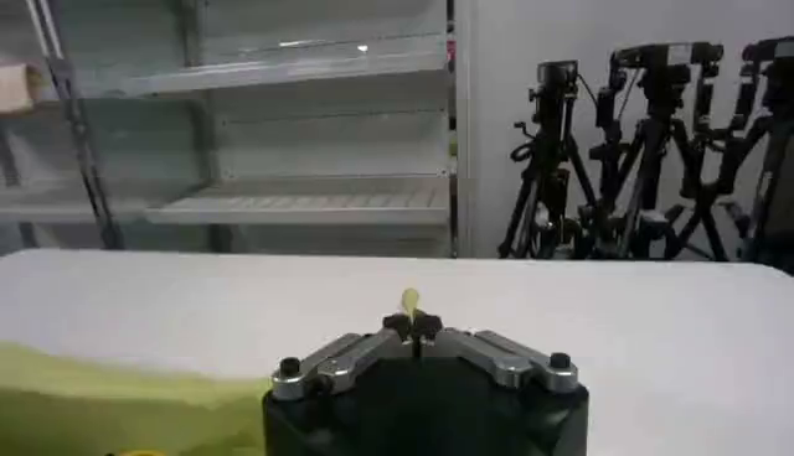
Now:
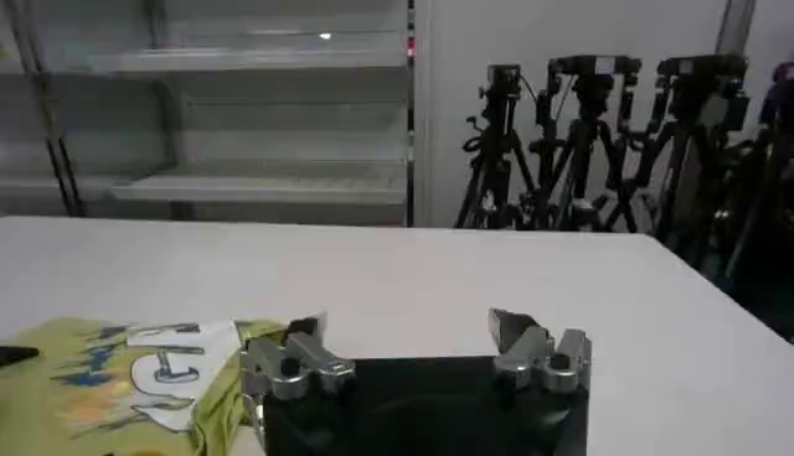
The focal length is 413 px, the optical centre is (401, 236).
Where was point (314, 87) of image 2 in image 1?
[349, 98]
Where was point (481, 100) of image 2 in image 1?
[532, 104]
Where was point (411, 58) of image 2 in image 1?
[451, 63]
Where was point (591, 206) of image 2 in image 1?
[663, 218]
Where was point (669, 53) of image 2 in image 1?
[753, 38]
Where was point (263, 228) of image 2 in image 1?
[287, 259]
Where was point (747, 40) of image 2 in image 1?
out of view
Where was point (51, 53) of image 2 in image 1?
[85, 79]
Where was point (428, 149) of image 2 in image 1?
[472, 159]
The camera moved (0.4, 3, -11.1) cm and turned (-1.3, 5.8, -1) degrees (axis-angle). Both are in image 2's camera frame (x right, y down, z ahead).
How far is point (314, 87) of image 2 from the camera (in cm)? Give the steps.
Match in image 1: (349, 98)
Lens distortion: small
Corrected for the turn = (349, 98) rotated by (1.3, -5.8, 1) degrees = (308, 84)
Shift in x = 308 - 314 = -6 px, too small to triangulate
Depth by eye ≈ 142.5 cm
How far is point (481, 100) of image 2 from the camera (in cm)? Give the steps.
Match in image 1: (532, 104)
Lens distortion: small
Corrected for the turn = (532, 104) rotated by (1.3, -5.8, 1) degrees = (490, 99)
Shift in x = 490 - 481 = 9 px, too small to triangulate
Depth by eye ≈ 149.6 cm
